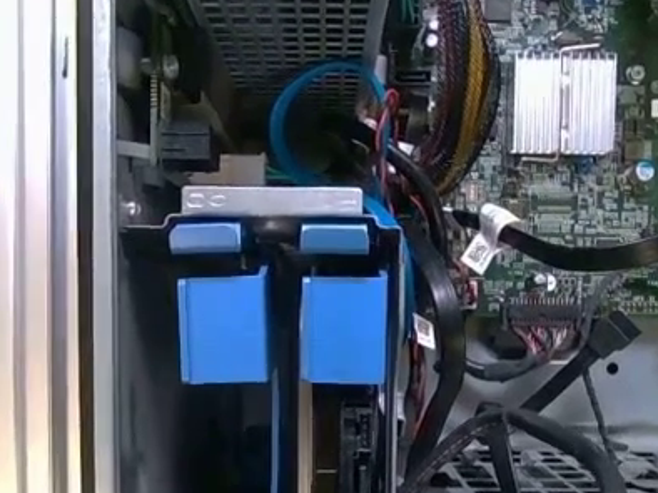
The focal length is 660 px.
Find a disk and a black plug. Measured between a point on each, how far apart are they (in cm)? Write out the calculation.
Disk: at (344, 330), depth ≈ 16.0 cm
Black plug: at (363, 463), depth ≈ 16.8 cm
Difference in the image plane ≈ 3.4 cm
Depth difference = 16.8 − 16.0 = 0.8 cm
Total distance = √(difference in the image plane² + depth difference²) = √(3.4² + 0.8²) = 3.5 cm
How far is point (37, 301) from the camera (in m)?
0.317
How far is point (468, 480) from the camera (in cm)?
24.2
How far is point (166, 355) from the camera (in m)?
0.202
